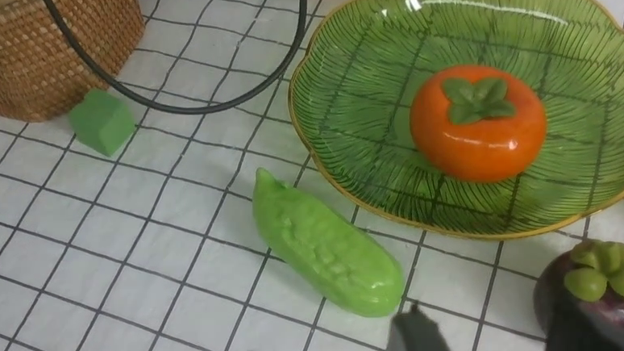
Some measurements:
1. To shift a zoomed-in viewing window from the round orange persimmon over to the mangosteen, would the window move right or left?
Right.
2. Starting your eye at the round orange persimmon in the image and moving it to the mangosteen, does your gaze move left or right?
Right.
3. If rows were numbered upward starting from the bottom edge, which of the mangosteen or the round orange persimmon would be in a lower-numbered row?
The mangosteen.
